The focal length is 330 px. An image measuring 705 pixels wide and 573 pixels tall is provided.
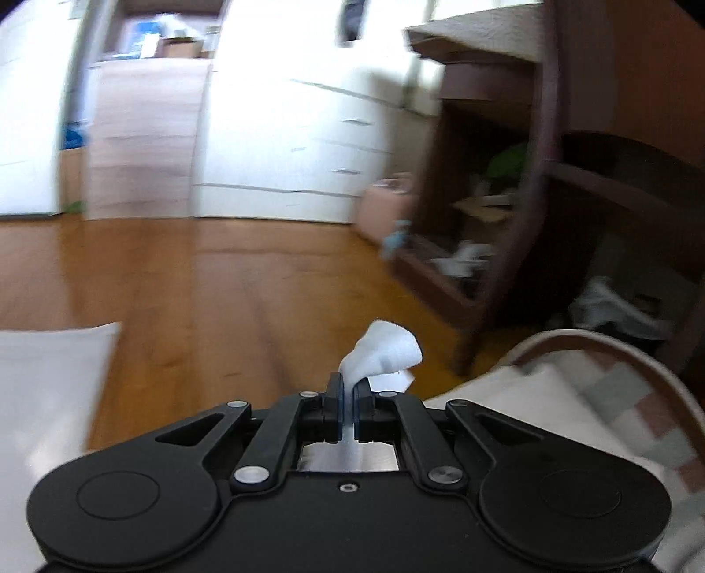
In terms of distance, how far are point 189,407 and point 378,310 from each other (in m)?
0.496

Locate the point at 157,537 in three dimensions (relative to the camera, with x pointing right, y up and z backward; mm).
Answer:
(-32, -38, -36)

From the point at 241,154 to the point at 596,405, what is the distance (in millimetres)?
1257

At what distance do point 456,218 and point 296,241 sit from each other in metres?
0.538

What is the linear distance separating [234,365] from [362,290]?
17.30 inches

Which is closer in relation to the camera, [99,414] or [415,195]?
[99,414]

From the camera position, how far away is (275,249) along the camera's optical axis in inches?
39.14

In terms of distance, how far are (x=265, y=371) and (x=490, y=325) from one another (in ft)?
1.346

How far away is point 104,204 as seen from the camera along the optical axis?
3.016 ft

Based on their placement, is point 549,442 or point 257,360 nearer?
point 549,442

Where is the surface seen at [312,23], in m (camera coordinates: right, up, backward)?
(-0.160, 1.063, -0.892)

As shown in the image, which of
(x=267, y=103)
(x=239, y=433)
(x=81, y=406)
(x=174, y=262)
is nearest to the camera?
(x=239, y=433)

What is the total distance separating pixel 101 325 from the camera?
1.578ft

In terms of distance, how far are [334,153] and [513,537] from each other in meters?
1.346

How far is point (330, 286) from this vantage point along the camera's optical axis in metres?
0.845

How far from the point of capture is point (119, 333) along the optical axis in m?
0.485

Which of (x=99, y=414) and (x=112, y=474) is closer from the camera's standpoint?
(x=112, y=474)

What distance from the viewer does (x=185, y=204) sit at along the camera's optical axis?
1075 mm

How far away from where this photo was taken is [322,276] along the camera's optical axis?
894 millimetres

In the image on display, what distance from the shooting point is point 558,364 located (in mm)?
378

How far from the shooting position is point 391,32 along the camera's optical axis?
1.007 metres

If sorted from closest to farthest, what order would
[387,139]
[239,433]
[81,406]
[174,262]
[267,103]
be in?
[239,433], [81,406], [174,262], [267,103], [387,139]

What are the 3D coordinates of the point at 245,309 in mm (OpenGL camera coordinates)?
(-229, -11, -665)
